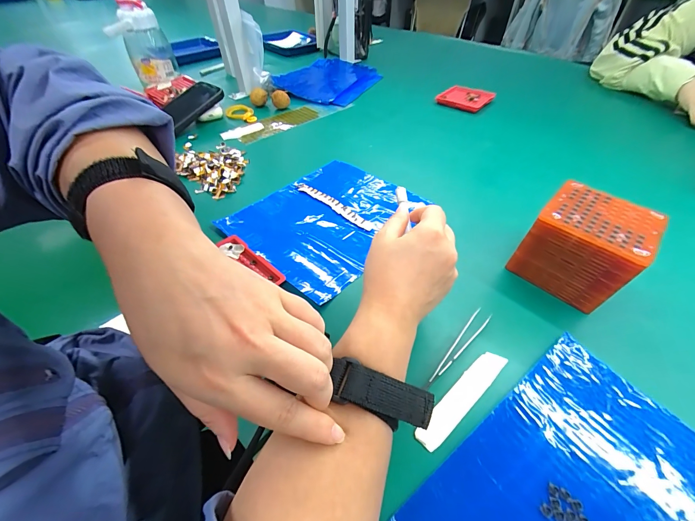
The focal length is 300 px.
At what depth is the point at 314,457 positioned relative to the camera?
0.17 meters

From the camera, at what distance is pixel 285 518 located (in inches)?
5.89

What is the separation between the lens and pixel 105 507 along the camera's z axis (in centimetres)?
21.4

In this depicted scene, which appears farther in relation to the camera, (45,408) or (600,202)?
(600,202)

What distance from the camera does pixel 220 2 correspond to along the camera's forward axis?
0.54 metres

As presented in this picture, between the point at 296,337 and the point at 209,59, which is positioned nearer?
the point at 296,337

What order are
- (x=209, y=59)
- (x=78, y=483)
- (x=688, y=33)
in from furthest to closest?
(x=209, y=59) → (x=688, y=33) → (x=78, y=483)

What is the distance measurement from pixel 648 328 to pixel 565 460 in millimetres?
178

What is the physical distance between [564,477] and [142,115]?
1.281 ft

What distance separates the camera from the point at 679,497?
20.1cm

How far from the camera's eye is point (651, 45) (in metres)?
0.66

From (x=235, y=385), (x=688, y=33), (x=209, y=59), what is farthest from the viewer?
(x=209, y=59)

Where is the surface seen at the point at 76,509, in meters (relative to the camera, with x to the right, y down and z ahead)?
(-0.174, 0.160, 0.193)

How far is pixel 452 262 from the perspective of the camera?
232 millimetres

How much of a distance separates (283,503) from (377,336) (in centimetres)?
10.3

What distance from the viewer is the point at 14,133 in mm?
181

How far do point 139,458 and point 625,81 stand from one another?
107.9 centimetres

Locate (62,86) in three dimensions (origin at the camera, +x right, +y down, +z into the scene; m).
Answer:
(-0.180, -0.110, 0.191)

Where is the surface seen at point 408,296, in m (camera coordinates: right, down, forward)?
(0.044, 0.026, 0.218)

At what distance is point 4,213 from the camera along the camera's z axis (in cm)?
21.2

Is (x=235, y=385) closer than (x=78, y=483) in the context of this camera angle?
Yes

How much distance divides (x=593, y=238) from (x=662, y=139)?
539 millimetres

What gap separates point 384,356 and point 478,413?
0.10 metres
